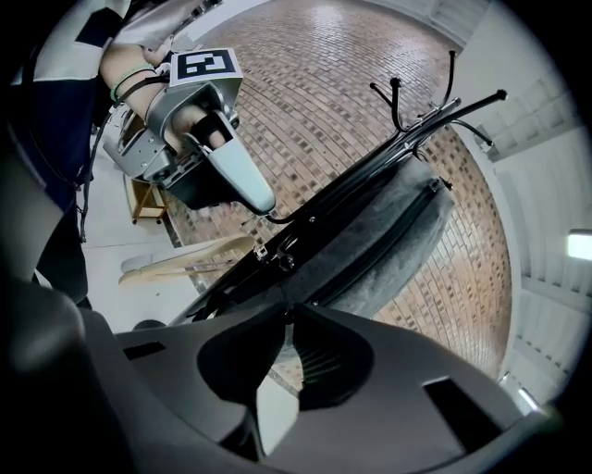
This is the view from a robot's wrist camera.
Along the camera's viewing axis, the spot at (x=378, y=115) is 26.3in out.
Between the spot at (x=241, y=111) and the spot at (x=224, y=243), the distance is 45.6in.
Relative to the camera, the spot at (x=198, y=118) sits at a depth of 3.5in.
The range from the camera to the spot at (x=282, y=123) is 31.1in.
